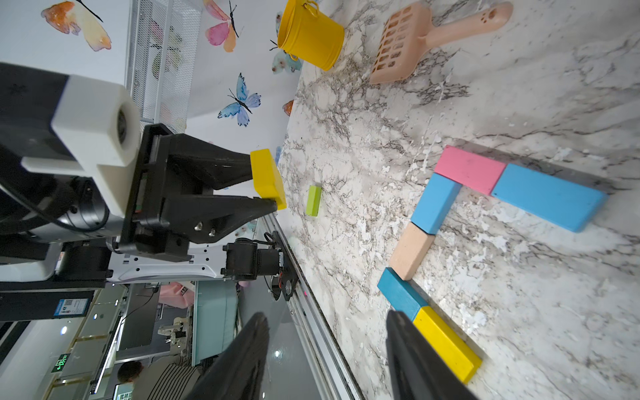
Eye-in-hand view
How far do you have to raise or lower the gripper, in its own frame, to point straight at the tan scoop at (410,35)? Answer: The gripper's vertical error to the tan scoop at (410,35), expressed in its own frame, is 5.3 inches up.
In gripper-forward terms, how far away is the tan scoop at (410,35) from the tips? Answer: The tan scoop at (410,35) lies ahead of the gripper tips, along the gripper axis, by 11.2 inches.
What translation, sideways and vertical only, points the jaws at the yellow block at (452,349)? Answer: Aiming the tool tip at the yellow block at (452,349) without moving forward requires 4.7 inches right and 4.8 inches down.
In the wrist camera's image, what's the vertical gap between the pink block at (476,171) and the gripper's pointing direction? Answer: In the gripper's frame, the pink block at (476,171) sits relative to its pointing line, up or down, at 0.6 inches up.
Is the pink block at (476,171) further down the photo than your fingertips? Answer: No.
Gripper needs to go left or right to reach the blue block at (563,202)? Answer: To center on the blue block at (563,202), the arm must translate right.
